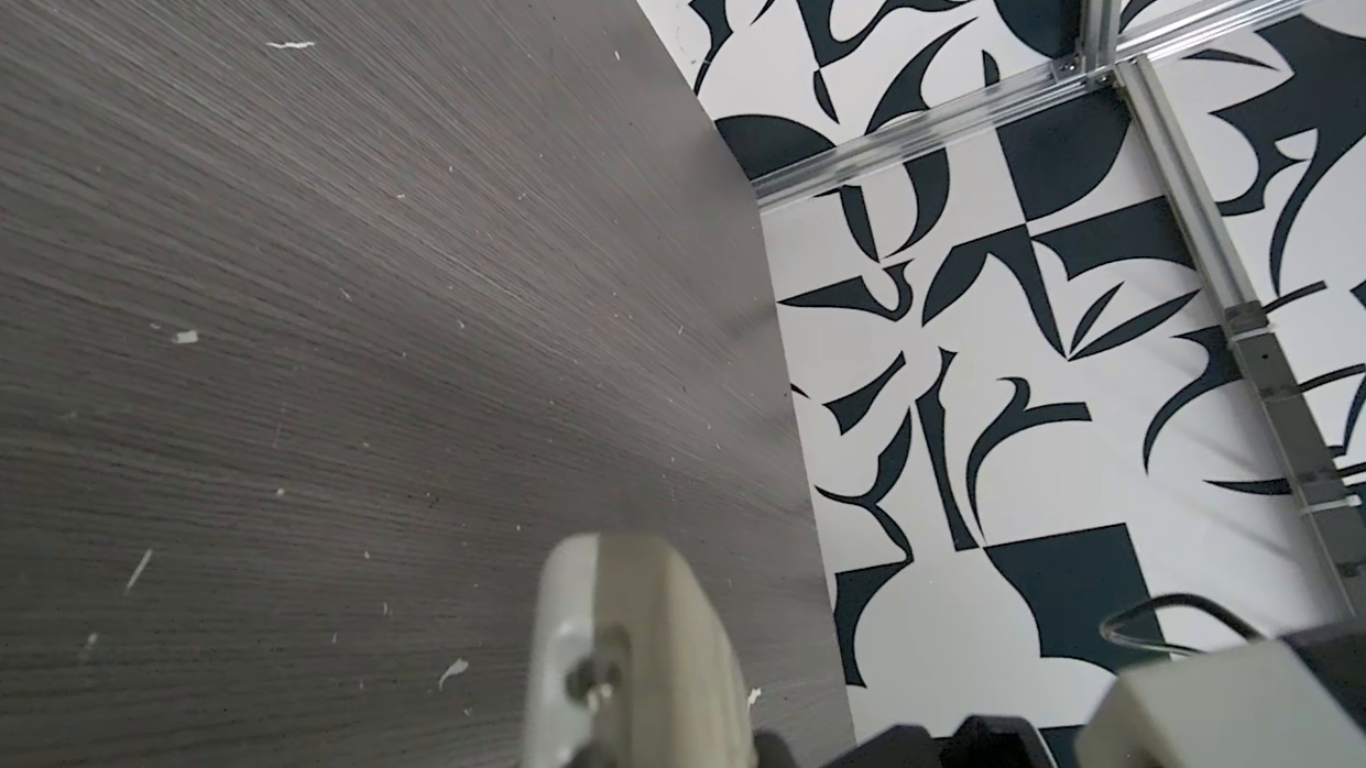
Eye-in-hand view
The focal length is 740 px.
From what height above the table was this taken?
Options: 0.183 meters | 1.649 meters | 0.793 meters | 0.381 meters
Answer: 0.183 meters
